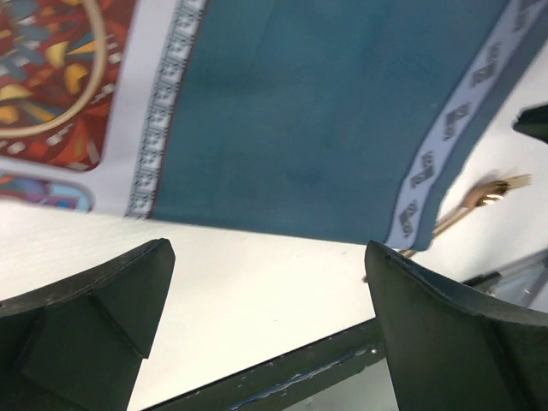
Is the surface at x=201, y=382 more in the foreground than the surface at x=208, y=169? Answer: no
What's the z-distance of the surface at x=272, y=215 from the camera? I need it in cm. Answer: 25.7 centimetres
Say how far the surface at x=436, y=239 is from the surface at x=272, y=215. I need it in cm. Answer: 26.8 centimetres
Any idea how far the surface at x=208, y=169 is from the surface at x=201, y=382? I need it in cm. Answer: 26.4 centimetres
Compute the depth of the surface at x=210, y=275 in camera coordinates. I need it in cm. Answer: 28.0 centimetres
